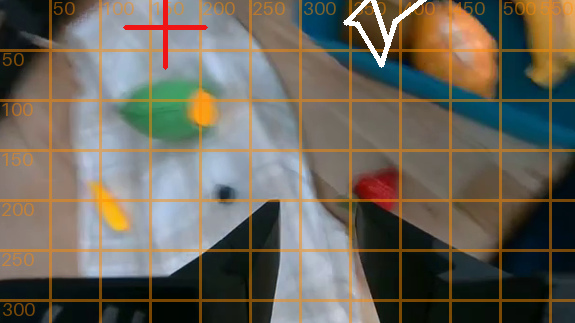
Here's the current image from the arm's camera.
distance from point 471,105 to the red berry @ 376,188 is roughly 72 millimeters
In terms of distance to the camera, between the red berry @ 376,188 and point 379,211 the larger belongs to the red berry @ 376,188.
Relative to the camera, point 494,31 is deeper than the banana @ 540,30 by 29 millimeters.
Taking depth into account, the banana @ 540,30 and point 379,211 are 170 millimeters apart.
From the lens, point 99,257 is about 321 millimeters away.
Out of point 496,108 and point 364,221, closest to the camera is point 364,221.
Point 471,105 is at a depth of 163 millimeters.
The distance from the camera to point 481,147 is 204 millimeters.
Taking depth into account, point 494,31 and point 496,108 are 95 millimeters apart.
